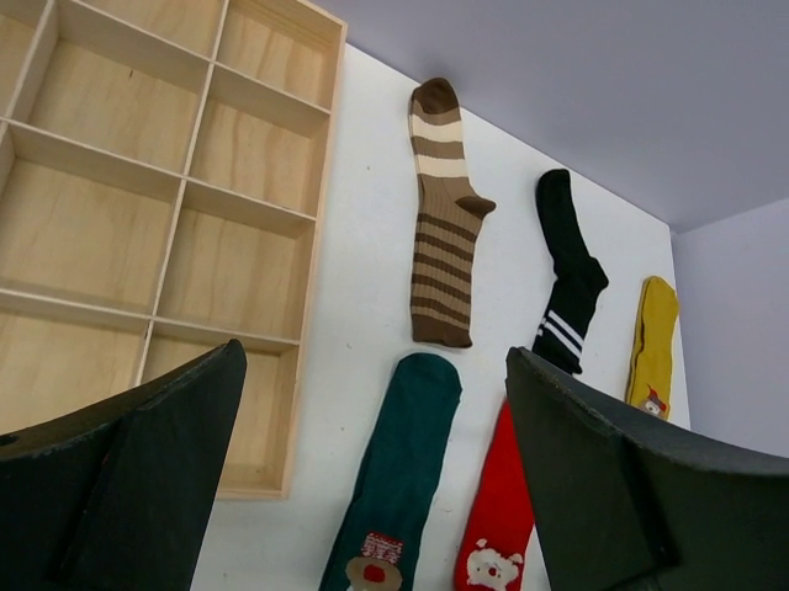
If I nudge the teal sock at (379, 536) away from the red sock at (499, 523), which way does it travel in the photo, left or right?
left
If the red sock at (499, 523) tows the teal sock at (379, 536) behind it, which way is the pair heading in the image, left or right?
right
